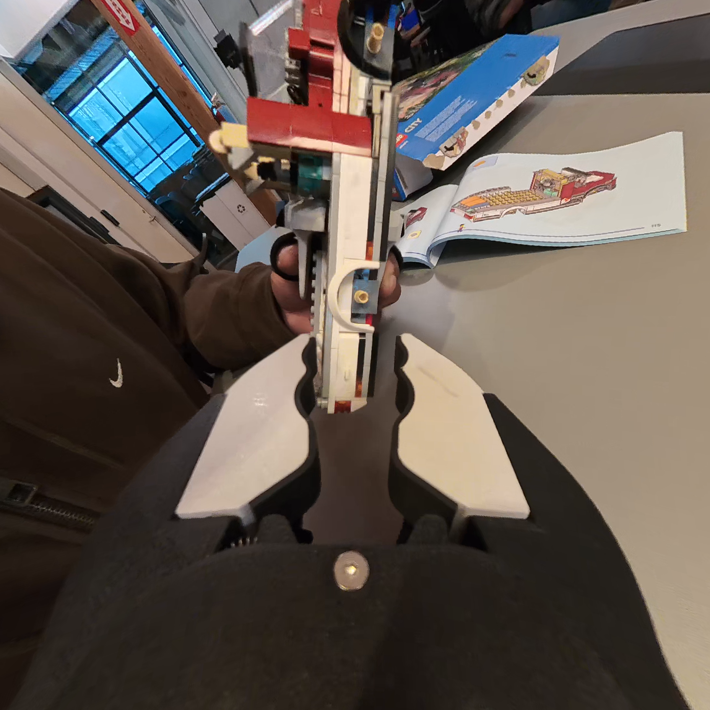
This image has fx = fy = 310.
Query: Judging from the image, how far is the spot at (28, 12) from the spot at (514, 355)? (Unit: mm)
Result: roughly 4904 mm
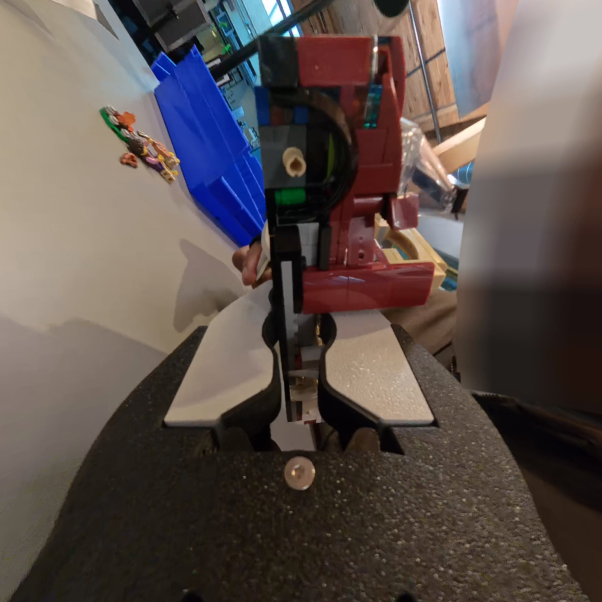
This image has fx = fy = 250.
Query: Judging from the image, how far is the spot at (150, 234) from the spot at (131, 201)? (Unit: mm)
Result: roughly 30 mm
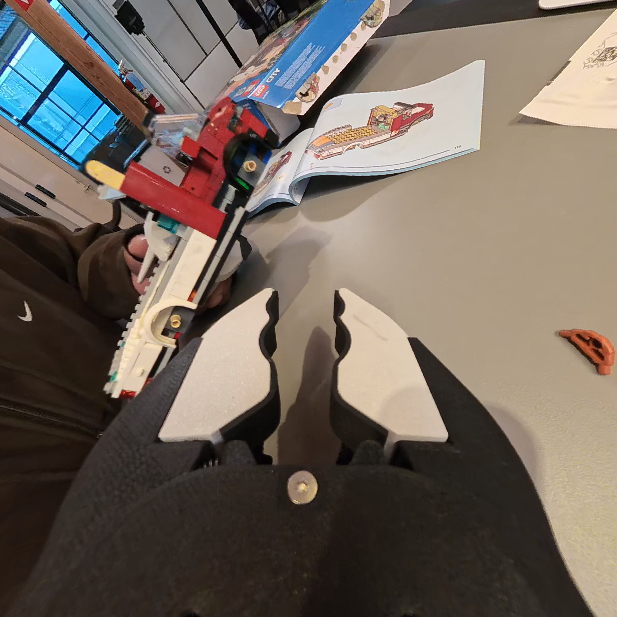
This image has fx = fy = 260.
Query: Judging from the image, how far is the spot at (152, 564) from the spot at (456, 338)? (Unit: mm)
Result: roughly 148 mm
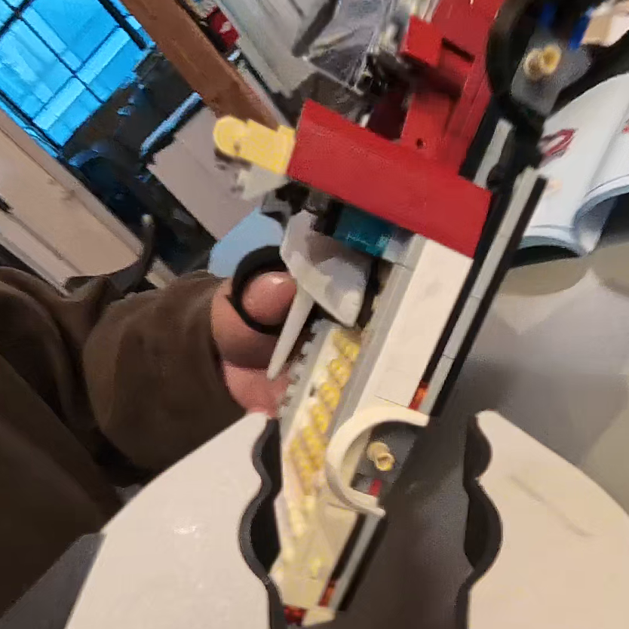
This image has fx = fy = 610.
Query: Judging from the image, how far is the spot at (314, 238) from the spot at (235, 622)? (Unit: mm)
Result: roughly 136 mm
